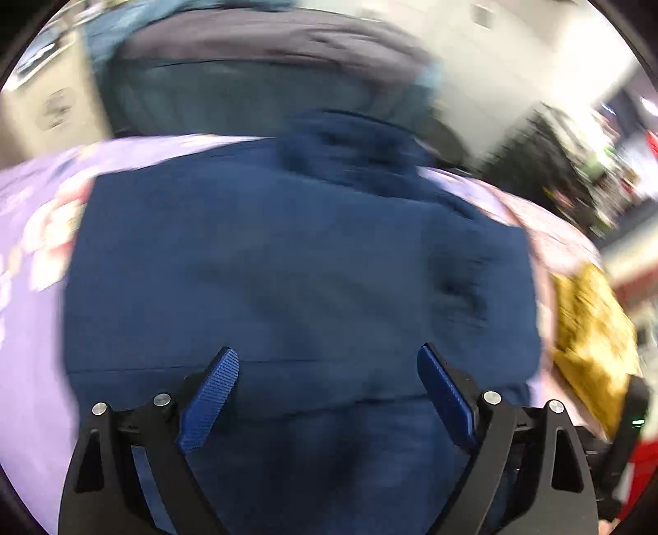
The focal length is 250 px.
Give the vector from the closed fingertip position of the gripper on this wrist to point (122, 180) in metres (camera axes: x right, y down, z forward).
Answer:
(-0.242, -0.148, 0.078)

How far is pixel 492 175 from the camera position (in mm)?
1208

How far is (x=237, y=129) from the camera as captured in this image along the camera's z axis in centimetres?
87.4

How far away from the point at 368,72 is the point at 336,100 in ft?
0.494

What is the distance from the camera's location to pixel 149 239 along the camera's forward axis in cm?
19.8

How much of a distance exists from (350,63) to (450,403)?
0.800 m

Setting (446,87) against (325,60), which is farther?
(446,87)

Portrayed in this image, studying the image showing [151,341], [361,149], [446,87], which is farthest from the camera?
[446,87]

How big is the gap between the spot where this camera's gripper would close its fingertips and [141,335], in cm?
15.7

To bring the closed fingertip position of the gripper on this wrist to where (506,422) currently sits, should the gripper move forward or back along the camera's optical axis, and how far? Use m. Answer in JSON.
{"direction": "back", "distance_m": 0.077}

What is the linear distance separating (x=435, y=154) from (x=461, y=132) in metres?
0.622

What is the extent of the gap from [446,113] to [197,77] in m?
1.408

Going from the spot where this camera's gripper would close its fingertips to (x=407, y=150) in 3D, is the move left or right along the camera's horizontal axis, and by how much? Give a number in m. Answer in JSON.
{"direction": "right", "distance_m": 0.116}

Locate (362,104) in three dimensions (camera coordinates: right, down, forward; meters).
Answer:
(0.106, -0.536, 0.653)

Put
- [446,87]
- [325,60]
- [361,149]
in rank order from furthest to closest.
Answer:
[446,87] > [325,60] > [361,149]

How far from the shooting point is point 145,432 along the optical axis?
0.049m

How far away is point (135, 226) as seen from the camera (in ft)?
0.648

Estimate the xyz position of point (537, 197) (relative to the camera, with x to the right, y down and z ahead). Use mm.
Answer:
(915, -347, 785)

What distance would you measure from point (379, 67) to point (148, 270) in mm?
739

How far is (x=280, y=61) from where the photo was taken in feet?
1.907

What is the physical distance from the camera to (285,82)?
0.647 m

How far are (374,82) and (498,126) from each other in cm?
110.6

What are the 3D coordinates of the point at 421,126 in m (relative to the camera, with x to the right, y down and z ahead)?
(0.327, -0.528, 0.733)

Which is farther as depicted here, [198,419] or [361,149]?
[361,149]

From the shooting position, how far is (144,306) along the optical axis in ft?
0.571

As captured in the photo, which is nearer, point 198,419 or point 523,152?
point 198,419

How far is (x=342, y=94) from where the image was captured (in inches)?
25.16
